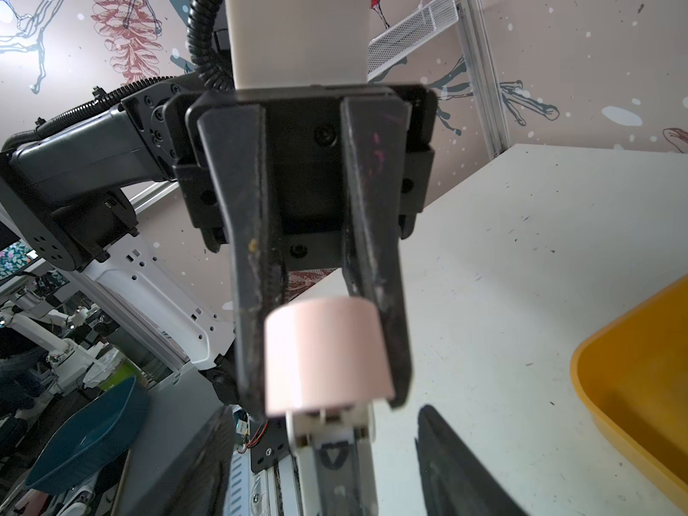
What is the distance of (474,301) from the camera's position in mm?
465

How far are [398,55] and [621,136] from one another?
17.37 inches

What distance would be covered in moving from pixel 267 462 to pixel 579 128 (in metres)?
0.820

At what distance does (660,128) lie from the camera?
1.695ft

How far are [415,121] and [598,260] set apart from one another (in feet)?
1.450

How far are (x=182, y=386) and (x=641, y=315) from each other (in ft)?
2.593

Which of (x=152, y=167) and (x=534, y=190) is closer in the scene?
(x=152, y=167)

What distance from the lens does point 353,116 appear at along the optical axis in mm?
86

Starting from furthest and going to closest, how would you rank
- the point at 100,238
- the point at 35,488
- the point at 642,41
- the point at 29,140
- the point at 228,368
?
the point at 35,488 → the point at 642,41 → the point at 228,368 → the point at 100,238 → the point at 29,140

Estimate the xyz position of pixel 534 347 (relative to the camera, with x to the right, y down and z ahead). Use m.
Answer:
(0.231, 0.102, 0.373)

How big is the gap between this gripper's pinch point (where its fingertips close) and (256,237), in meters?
0.063

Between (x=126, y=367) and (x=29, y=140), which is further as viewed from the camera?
(x=126, y=367)

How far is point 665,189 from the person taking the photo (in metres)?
0.453

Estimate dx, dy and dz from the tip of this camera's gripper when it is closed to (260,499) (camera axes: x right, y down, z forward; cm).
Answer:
(-10.6, 25.2, 28.9)

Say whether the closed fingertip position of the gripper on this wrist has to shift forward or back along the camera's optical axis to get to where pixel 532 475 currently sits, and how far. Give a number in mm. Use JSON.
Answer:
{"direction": "forward", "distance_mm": 193}

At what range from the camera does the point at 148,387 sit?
0.736 metres

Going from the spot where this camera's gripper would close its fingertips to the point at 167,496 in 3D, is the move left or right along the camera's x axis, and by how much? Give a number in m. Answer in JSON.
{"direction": "left", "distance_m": 0.029}

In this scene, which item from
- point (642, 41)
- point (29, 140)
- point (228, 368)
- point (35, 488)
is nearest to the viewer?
point (29, 140)

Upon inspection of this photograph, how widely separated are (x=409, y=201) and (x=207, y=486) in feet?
0.379

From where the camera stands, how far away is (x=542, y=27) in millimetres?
583

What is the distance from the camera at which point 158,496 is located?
58 millimetres

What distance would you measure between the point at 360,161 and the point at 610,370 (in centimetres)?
36.0

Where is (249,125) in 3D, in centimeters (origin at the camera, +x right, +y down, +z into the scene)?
(-2.7, -3.5, 8.0)

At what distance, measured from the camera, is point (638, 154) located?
0.531m

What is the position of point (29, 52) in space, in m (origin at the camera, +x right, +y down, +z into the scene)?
(-0.557, -0.340, 0.469)

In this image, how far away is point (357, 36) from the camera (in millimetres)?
98

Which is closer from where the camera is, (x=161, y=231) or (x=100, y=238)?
(x=100, y=238)
